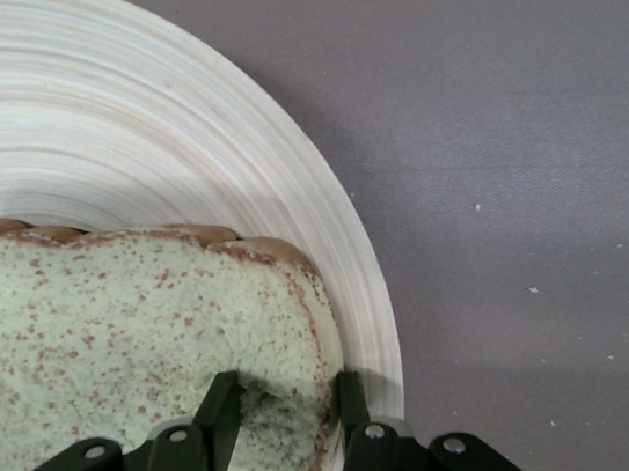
depth from camera for the plate at (118, 105)
Round it.
Answer:
Roughly 16cm.
depth from camera for the speckled bread at (141, 324)
Round it.
Answer:
Roughly 16cm.
depth from camera for point (453, 284)
Round it.
Answer:
Roughly 19cm.
depth from camera for point (4, 167)
Round it.
Answer:
Roughly 18cm.
